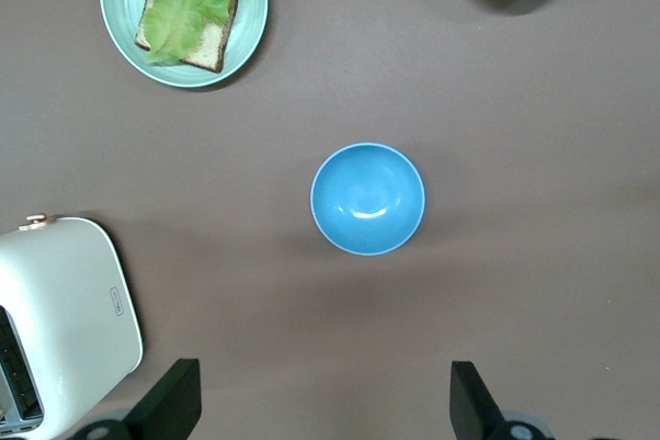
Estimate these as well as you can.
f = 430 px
Question: If I want the fingers aimed exactly at the blue bowl at column 366, row 196, how do I shift them without going forward in inches? Format: JSON Use signs: + is right and up.
Answer: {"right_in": 1.0, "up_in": 1.8}

